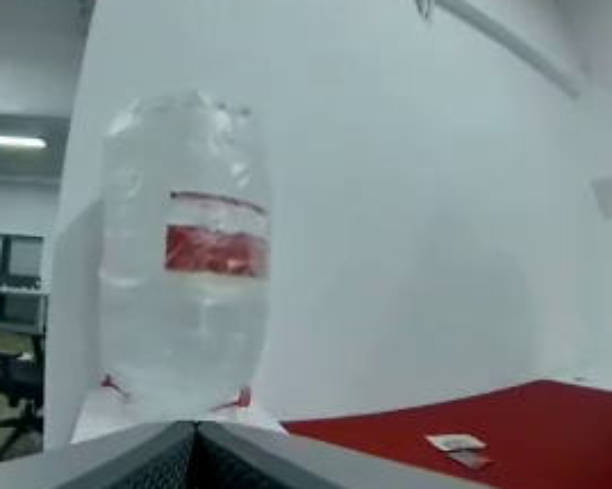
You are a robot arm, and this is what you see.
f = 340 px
[INFO] the bottle at column 180, row 253 depth from viewpoint: 0.383 m
[INFO] more distant of the spot at column 230, row 469 / the spot at column 426, row 421: the spot at column 426, row 421
[INFO] spatial distance the spot at column 426, row 421 to the bottle at column 180, row 253: 0.691 m
[INFO] the spot at column 451, row 426 behind the spot at column 301, row 481 (depth): 0.652 m
